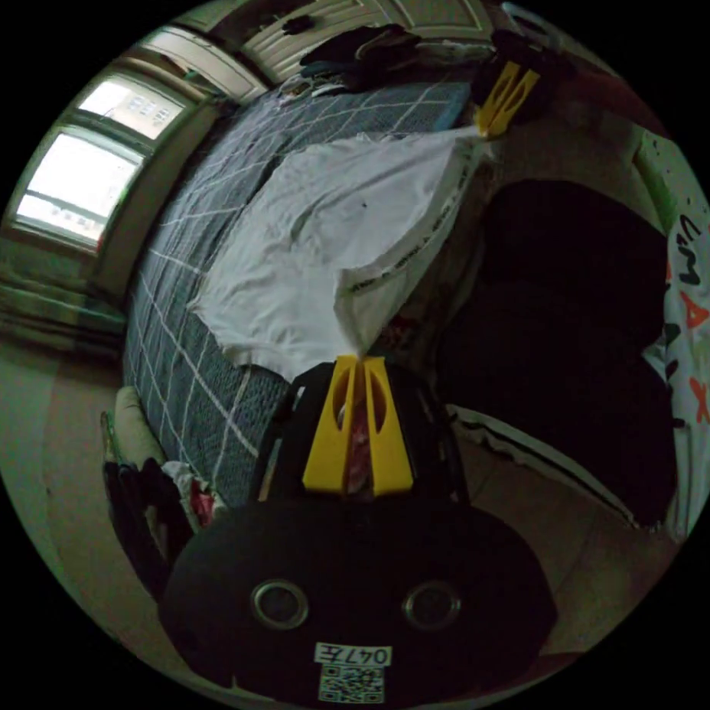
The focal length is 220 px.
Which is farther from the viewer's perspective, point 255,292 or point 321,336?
point 255,292

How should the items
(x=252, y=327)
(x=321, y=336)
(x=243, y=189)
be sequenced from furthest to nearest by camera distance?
(x=243, y=189) → (x=252, y=327) → (x=321, y=336)

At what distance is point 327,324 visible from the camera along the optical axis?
0.769ft

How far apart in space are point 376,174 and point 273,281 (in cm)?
21.9

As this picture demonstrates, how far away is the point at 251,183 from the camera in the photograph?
426 mm

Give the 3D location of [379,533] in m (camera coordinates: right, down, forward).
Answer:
(0.006, 0.045, 0.043)

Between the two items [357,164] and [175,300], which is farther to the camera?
[175,300]

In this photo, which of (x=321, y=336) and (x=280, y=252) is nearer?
(x=321, y=336)

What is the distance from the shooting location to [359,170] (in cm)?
26.5

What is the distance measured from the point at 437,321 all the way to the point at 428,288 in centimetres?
3.6

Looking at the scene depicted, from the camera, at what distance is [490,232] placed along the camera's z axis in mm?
202

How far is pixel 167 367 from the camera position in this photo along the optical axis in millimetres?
452

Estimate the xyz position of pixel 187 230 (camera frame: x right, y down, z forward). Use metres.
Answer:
(-0.617, -0.455, 0.572)

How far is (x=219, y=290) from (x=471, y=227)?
16.86 inches

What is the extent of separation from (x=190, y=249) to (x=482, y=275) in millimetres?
750

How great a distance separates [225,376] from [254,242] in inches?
9.51

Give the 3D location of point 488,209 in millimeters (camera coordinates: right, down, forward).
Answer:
(166, -183, 202)

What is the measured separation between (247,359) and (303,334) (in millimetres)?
107

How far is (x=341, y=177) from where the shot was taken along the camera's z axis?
0.916 feet

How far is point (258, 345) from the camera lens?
0.278 meters

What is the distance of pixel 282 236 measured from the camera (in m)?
0.305

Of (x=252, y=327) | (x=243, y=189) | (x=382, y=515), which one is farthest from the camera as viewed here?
(x=243, y=189)

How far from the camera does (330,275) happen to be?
9.80 inches
